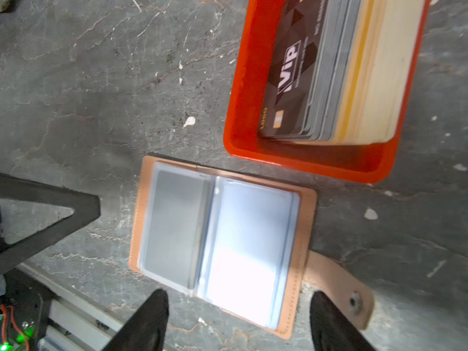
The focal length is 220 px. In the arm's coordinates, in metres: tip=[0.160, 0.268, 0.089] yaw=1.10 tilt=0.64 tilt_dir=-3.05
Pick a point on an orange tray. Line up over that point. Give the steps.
Orange tray: at (374, 164)
Where the gripper would land: (273, 254)
Offset right in the image ≈ 0.063 m
Offset up in the image ≈ 0.058 m
Image right, in the arm's axes = (cos(yaw), sin(yaw)) = (cos(1.10), sin(1.10)) = (0.454, 0.891)
Image up, in the arm's axes = (-sin(yaw), cos(yaw)) = (-0.891, 0.454)
Move = offset right · image right + offset up · image up = 0.063 · (0.454, 0.891) + 0.058 · (-0.891, 0.454) = (-0.023, 0.082) m
New position = tip + move = (0.160, 0.268) + (-0.023, 0.082) = (0.137, 0.350) m
Length of the move = √((-0.023)² + 0.082²) = 0.085 m
Lined up already (within 0.02 m)? 0.085 ≥ 0.02, so no
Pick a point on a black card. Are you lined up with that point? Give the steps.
Black card: at (299, 33)
Where the gripper would land: (273, 254)
Offset right in the image ≈ 0.024 m
Offset up in the image ≈ 0.141 m
Image right, in the arm's axes = (cos(yaw), sin(yaw)) = (cos(1.10), sin(1.10)) = (0.454, 0.891)
Image up, in the arm's axes = (-sin(yaw), cos(yaw)) = (-0.891, 0.454)
Move = offset right · image right + offset up · image up = 0.024 · (0.454, 0.891) + 0.141 · (-0.891, 0.454) = (-0.115, 0.085) m
New position = tip + move = (0.160, 0.268) + (-0.115, 0.085) = (0.045, 0.353) m
Length of the move = √((-0.115)² + 0.085²) = 0.143 m
Lined up (within 0.02 m)? 0.143 ≥ 0.02, so no
